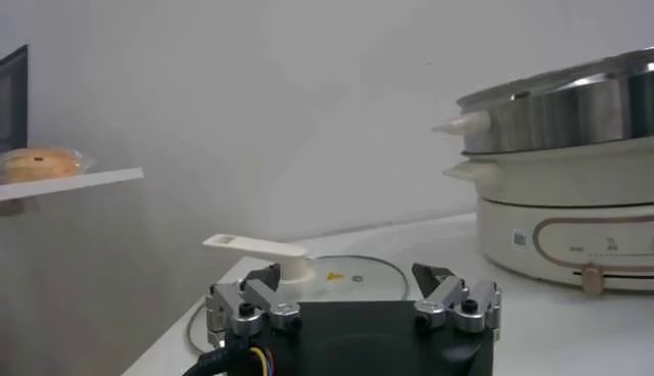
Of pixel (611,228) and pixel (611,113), pixel (611,113) is higher.
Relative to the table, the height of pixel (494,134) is 17 centimetres.
